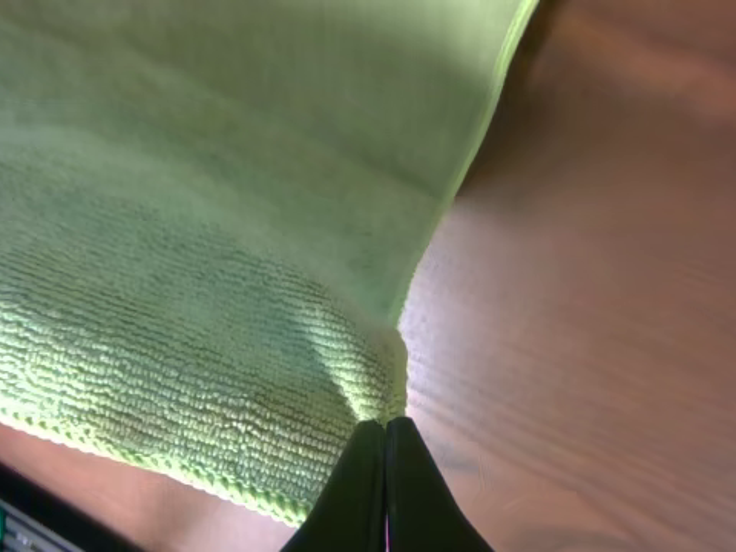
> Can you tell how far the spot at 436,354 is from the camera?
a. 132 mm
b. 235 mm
b.
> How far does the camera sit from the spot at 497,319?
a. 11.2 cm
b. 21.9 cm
b.
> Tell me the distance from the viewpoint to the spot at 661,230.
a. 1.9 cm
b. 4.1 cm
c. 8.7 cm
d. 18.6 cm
d.
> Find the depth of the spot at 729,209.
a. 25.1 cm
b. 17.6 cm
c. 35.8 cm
b.
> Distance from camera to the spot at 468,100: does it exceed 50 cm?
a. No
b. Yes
a.
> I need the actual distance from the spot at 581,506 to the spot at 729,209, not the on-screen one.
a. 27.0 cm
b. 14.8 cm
b.
